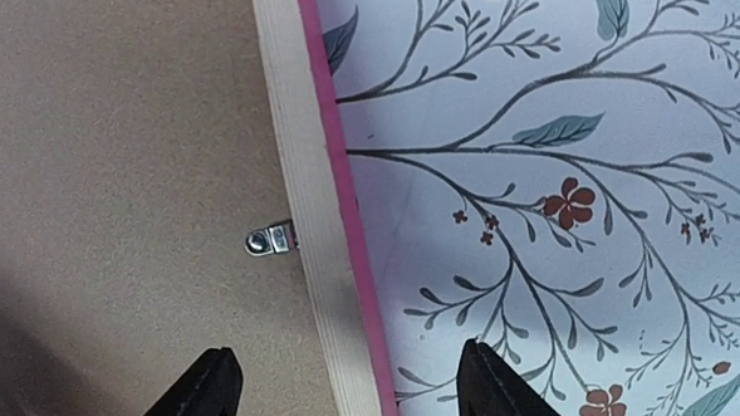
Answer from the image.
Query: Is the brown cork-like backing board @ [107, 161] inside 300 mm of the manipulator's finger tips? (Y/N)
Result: Y.
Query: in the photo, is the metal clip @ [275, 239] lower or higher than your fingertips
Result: Higher.
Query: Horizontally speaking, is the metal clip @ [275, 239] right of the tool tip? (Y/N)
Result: N.
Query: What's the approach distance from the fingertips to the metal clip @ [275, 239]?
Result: 4.9 cm.
